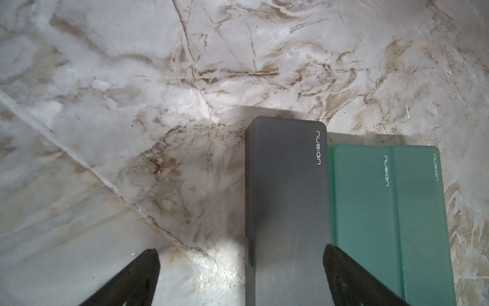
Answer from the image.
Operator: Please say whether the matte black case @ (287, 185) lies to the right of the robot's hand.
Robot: Yep
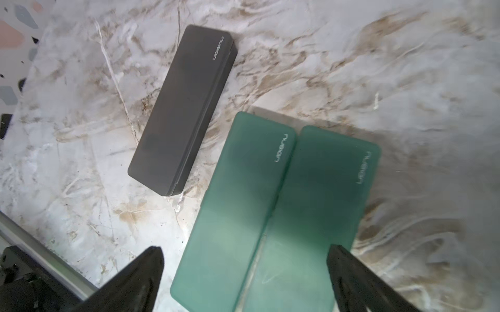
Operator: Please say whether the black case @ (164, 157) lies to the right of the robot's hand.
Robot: Nope
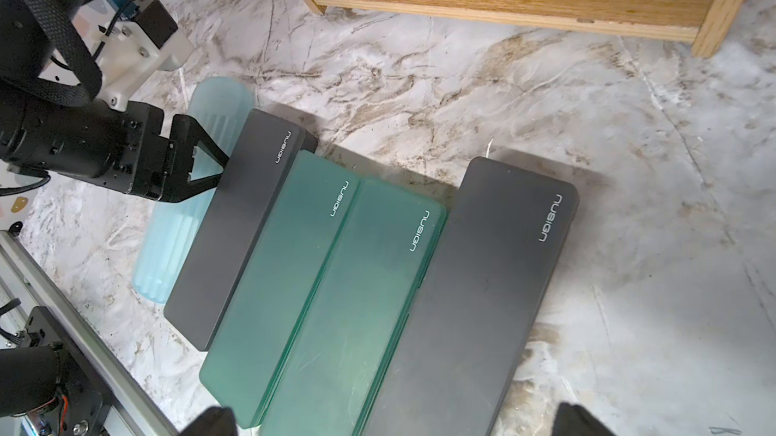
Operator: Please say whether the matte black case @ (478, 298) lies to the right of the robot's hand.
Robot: Yep
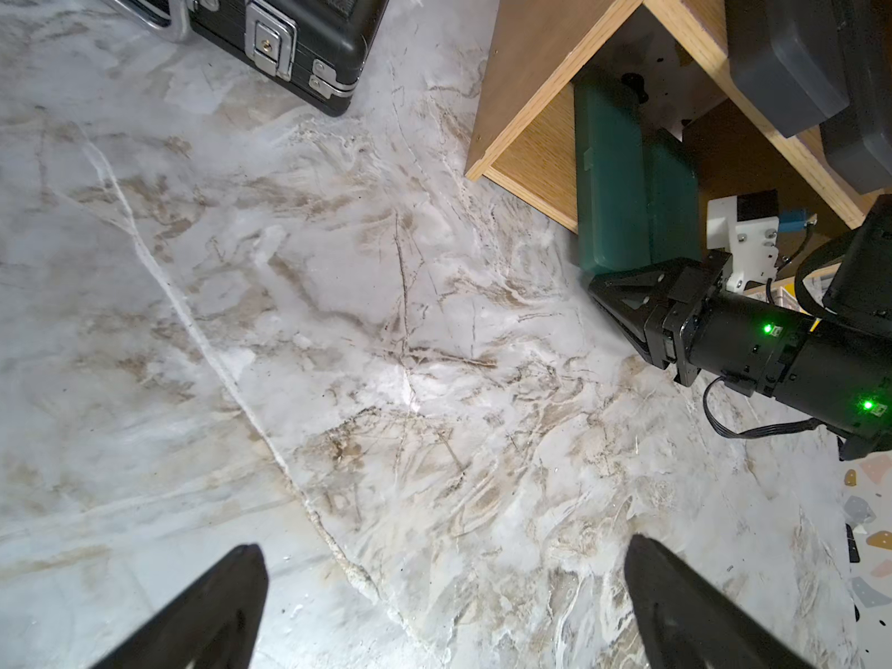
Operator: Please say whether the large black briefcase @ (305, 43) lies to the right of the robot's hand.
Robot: Nope
